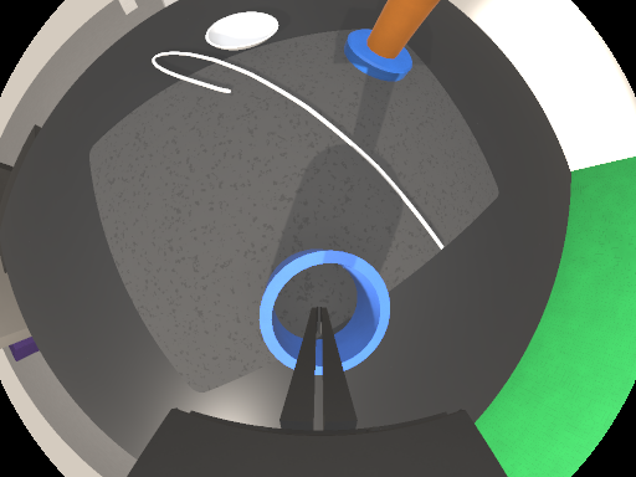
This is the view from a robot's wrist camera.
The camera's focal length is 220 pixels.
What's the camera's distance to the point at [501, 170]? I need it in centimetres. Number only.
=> 24.4
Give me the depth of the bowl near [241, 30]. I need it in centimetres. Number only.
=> 17.2
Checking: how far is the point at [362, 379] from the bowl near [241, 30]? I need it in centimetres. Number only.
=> 44.1
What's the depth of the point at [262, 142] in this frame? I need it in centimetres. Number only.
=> 18.0
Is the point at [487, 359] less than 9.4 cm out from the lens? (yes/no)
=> No.
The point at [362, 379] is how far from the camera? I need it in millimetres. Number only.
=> 194
